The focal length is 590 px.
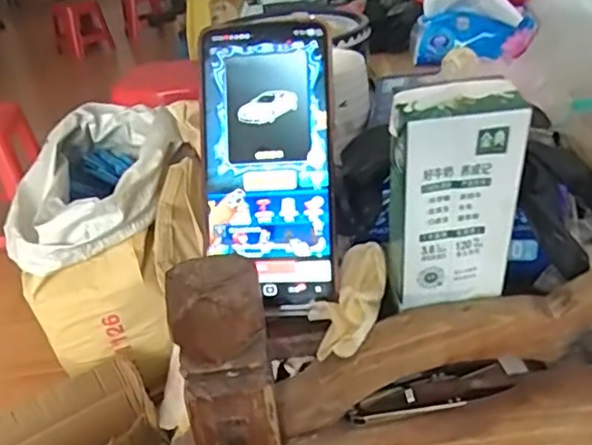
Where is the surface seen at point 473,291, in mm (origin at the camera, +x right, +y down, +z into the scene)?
(95, 37, 317)

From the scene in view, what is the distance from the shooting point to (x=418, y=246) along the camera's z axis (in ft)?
0.978

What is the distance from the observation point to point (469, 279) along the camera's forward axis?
312 millimetres

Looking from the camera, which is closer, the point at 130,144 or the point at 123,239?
the point at 123,239

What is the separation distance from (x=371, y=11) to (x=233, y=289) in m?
0.762

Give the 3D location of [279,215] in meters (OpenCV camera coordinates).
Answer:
(-0.010, -0.004, 0.339)

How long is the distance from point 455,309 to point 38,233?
0.823 metres

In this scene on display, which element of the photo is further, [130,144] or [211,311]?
[130,144]

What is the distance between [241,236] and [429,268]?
4.26 inches

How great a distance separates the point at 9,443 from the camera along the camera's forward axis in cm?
102.2

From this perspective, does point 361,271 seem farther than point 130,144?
No

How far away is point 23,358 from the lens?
5.102 feet

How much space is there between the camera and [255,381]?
29.1 cm

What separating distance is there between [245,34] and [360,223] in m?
0.129

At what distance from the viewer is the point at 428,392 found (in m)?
0.356

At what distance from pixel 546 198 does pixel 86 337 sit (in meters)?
0.918

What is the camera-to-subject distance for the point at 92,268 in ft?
3.320

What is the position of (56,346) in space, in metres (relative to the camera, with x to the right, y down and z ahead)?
(-0.437, 0.226, 1.065)

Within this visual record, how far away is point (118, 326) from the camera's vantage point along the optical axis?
3.430ft

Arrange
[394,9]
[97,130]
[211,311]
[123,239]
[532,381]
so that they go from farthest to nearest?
[97,130]
[123,239]
[394,9]
[532,381]
[211,311]

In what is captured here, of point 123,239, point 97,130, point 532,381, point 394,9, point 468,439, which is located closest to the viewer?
point 468,439

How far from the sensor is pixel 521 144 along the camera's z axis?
0.882 ft

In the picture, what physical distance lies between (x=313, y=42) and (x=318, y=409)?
0.679 ft
